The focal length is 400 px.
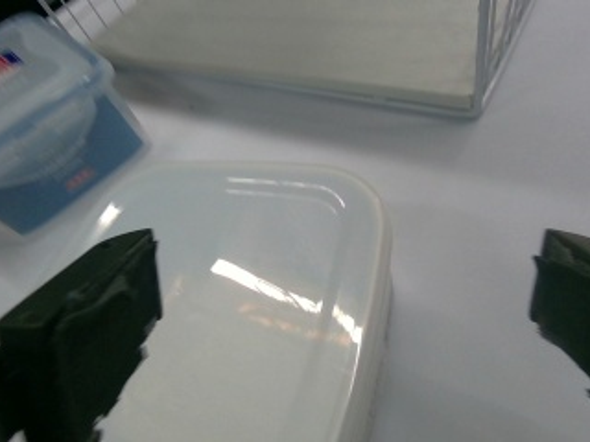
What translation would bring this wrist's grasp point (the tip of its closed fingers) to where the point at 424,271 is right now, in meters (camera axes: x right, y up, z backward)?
(0.047, -0.017, -0.069)

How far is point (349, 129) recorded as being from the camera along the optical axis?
248mm

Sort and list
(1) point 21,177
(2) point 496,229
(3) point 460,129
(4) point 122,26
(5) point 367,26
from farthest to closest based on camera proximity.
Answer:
(4) point 122,26 > (5) point 367,26 > (1) point 21,177 > (3) point 460,129 > (2) point 496,229

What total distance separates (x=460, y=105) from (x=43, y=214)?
0.27 m

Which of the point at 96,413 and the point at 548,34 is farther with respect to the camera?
the point at 548,34

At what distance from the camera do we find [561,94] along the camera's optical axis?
214 millimetres

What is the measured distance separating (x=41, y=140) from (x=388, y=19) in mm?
239

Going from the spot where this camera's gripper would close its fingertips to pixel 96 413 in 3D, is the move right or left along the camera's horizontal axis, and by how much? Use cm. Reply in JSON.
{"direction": "left", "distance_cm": 4.5}

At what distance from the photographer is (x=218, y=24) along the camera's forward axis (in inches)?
13.85

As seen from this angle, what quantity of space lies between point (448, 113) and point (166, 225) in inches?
7.08

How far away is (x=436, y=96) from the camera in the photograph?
22.4cm

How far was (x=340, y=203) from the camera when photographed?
218 mm

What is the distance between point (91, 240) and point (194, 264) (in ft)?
0.27

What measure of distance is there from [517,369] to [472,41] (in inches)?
7.46

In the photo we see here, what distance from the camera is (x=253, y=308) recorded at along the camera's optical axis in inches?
7.77

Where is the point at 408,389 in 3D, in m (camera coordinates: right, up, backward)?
(0.045, -0.066, -0.156)

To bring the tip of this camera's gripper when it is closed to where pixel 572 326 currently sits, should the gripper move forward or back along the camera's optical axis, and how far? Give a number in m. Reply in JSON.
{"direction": "back", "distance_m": 0.038}

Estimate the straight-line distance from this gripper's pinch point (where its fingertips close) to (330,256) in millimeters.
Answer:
90

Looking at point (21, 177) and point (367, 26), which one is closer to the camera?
point (21, 177)

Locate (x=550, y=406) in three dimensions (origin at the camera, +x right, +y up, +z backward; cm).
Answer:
(9.1, -6.6, -13.8)

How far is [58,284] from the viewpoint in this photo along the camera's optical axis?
0.07 meters

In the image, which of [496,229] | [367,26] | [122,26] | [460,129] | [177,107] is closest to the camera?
[496,229]

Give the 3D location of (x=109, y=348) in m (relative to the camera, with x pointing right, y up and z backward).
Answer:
(-0.031, -0.022, -0.069)

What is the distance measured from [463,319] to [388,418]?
0.05 m

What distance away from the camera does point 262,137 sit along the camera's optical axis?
0.27 meters

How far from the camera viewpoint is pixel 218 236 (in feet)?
0.76

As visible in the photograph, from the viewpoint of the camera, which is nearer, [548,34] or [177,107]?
[548,34]
